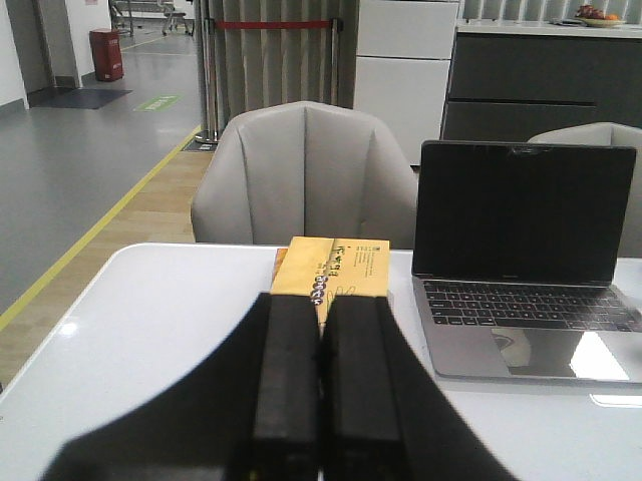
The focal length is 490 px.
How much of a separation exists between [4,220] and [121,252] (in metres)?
2.134

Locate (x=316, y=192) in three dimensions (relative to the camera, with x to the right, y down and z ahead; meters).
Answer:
(-0.012, -0.056, 1.097)

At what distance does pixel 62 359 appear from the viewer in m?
0.578

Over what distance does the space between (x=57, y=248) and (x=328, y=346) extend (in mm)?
2513

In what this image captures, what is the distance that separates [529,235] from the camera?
28.53 inches

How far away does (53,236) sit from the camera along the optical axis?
7.824ft

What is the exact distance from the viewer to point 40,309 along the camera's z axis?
191.0cm

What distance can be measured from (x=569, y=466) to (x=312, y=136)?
0.770m

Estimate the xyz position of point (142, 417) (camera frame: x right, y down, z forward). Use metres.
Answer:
(-0.025, 0.027, 0.068)

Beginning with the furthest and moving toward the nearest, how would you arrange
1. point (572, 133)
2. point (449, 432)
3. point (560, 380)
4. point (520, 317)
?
point (572, 133), point (520, 317), point (560, 380), point (449, 432)

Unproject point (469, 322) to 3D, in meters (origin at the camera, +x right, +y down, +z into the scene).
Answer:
(0.194, 0.136, 0.647)

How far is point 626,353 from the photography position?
602 millimetres

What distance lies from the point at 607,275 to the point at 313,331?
0.772m

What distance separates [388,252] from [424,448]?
0.623m

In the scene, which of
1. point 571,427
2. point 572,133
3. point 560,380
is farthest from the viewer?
point 572,133

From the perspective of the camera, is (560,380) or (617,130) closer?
(560,380)

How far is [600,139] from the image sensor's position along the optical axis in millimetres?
1000

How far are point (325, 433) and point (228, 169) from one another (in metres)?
0.963

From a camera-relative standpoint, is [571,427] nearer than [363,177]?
Yes

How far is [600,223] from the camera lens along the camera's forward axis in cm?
71.7

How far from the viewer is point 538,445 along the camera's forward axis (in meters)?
0.488

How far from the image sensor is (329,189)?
1.087 meters

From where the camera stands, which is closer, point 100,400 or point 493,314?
point 100,400
